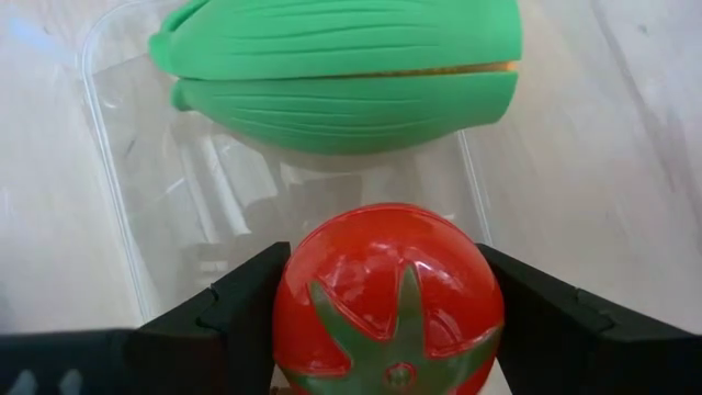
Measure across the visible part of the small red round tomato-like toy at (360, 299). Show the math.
Real size ~ 4.8 cm
Edge pixels: (276, 299), (501, 299)
Apparent size = 501 - 276 = 225 px
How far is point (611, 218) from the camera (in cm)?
13.0
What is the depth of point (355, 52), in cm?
7.8
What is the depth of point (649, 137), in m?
0.131
